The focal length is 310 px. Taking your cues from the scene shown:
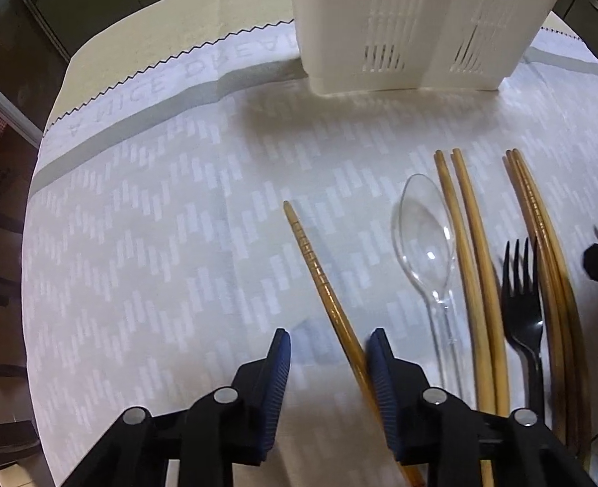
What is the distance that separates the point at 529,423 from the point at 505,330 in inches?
3.21

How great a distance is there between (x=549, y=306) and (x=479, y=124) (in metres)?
0.114

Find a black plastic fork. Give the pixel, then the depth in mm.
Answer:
(522, 300), 120 mm

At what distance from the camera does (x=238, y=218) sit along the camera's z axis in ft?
0.485

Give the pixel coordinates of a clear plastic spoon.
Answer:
[425, 246]

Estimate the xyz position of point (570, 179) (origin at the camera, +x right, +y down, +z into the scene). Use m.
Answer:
(0.174, -0.046, 0.138)

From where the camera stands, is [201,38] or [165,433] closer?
[165,433]

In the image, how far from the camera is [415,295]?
129mm

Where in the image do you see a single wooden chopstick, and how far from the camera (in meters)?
(316, 276), 0.136 meters

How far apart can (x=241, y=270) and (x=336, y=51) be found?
0.118 meters

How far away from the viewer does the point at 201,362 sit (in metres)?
0.129

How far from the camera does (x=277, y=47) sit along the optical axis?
0.186 m

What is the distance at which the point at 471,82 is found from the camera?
154 millimetres

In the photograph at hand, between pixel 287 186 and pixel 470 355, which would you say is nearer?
pixel 470 355

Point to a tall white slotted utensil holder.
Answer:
(421, 12)

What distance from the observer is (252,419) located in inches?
2.77

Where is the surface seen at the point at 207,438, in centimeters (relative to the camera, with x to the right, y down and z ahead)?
(-2.3, 4.6, 6.0)

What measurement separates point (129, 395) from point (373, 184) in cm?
16.5

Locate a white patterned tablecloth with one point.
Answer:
[142,256]

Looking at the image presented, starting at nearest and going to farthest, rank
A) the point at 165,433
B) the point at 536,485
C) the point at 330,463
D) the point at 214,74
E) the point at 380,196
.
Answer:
the point at 536,485
the point at 165,433
the point at 330,463
the point at 380,196
the point at 214,74

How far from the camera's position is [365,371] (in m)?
0.121

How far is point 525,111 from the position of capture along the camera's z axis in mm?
155
